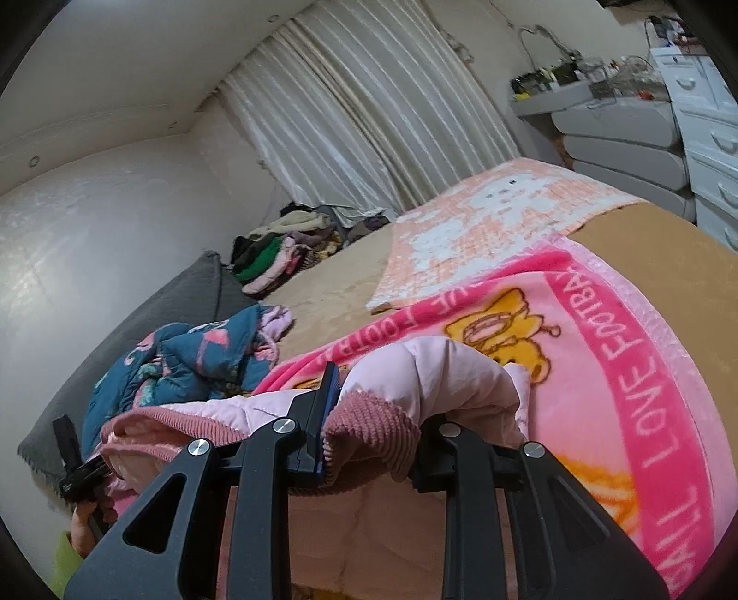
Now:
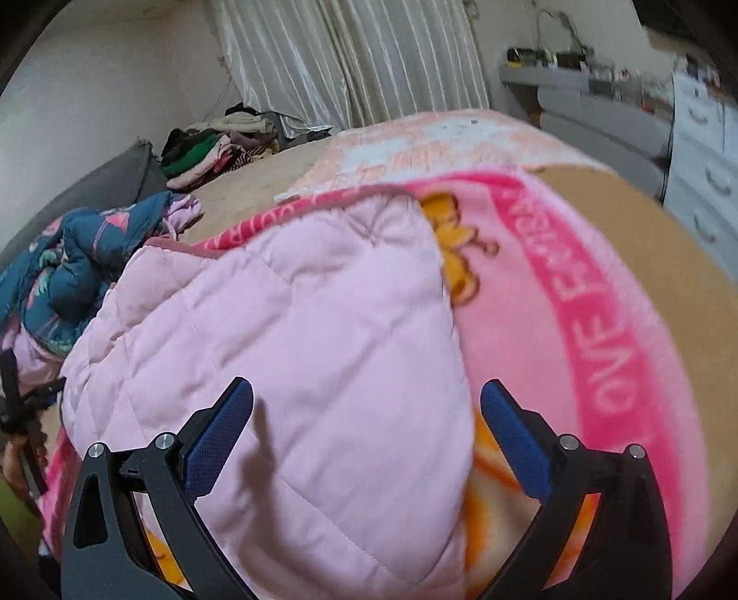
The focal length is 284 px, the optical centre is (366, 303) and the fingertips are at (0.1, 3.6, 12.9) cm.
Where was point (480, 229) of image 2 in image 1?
[545, 316]
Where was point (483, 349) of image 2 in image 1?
[556, 413]
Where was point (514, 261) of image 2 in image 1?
[573, 338]
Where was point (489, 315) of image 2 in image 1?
[559, 386]
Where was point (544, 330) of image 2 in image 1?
[598, 387]
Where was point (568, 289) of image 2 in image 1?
[614, 349]
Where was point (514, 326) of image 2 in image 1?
[576, 390]
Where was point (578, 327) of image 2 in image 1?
[622, 377]
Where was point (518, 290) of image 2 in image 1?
[578, 361]
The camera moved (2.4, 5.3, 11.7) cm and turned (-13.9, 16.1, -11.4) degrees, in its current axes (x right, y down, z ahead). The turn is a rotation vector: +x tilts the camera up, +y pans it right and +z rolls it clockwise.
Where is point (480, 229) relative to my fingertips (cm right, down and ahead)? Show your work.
Match in image 1: (545, 316)
Lens distortion: too large to triangulate
Estimated depth ≈ 32.1 cm
Right of the camera ≈ 14.0 cm
Down from the camera ≈ -9.1 cm
Offset = (right, down, depth) − fingertips = (14.0, -9.1, 32.1) − (0.1, 3.6, 12.9) = (13.9, -12.7, 19.2) cm
Would the fingertips close on that exact spot? no
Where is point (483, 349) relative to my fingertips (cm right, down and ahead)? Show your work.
Match in image 1: (556, 413)
Lens distortion: too large to triangulate
Estimated depth ≈ 21.4 cm
Right of the camera ≈ 9.5 cm
Down from the camera ≈ 3.8 cm
Offset = (right, down, depth) − fingertips = (9.5, 3.8, 21.4) − (0.1, 3.6, 12.9) = (9.4, 0.2, 8.5) cm
Would the fingertips close on that exact spot? no
